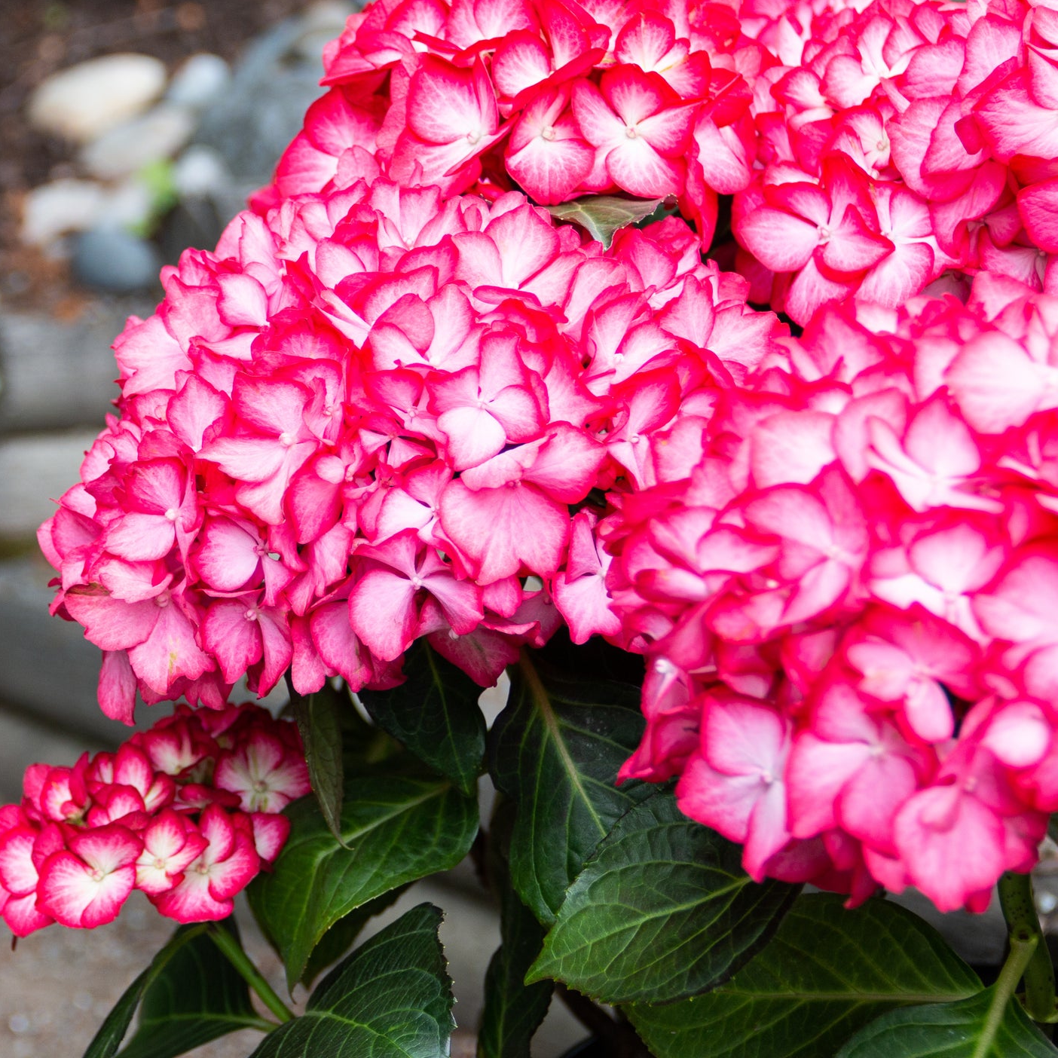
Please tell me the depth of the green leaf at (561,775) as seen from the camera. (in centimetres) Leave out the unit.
53.4
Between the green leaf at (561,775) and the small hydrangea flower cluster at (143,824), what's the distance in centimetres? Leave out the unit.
11.8
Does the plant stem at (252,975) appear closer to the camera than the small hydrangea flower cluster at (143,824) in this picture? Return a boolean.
false
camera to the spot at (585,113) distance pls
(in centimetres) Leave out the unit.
50.7
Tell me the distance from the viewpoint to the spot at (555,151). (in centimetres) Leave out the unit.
50.9
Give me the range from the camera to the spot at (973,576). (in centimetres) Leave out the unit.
41.5
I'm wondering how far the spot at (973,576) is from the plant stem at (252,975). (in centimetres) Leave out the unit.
31.3
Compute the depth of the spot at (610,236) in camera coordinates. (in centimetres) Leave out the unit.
50.1
